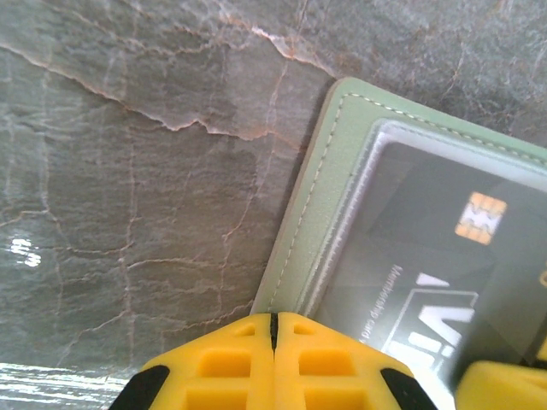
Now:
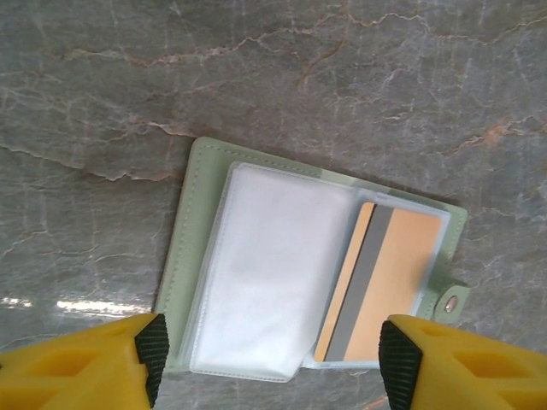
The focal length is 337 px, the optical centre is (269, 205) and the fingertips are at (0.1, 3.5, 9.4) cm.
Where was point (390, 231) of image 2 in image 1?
out of view
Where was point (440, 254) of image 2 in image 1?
out of view
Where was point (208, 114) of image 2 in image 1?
[352, 30]
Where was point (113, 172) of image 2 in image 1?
[176, 116]
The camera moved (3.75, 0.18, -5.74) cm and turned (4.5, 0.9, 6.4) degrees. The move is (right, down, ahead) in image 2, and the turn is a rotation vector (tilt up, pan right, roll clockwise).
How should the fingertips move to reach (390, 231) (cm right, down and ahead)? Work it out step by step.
Match in image 1: out of view, so can't triangulate
Estimated depth ≈ 16.9 cm
Right of the camera = (x - centre x) × depth / focal length = (390 - 269) × 16.9 / 337 = 6.1 cm
Down from the camera = (y - centre y) × depth / focal length = (231 - 205) × 16.9 / 337 = 1.3 cm
Offset = (right, down, depth) - fingertips = (6.1, 1.3, 16.9) - (0.1, 3.5, 9.4) = (6.0, -2.2, 7.5) cm
Would closing now pinch that exact spot? no
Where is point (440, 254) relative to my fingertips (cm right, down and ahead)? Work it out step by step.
Match in image 1: out of view, so can't triangulate
Estimated depth ≈ 19.0 cm
Right of the camera = (x - centre x) × depth / focal length = (440 - 269) × 19.0 / 337 = 9.6 cm
Down from the camera = (y - centre y) × depth / focal length = (254 - 205) × 19.0 / 337 = 2.8 cm
Offset = (right, down, depth) - fingertips = (9.6, 2.8, 19.0) - (0.1, 3.5, 9.4) = (9.5, -0.7, 9.6) cm
Would closing now pinch that exact spot? no
